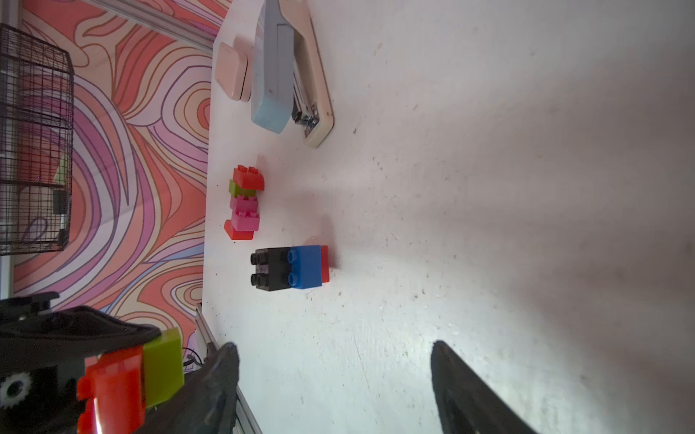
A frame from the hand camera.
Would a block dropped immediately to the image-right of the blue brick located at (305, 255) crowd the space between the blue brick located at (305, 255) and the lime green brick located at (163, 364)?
no

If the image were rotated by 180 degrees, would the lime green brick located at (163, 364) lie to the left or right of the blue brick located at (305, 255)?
right

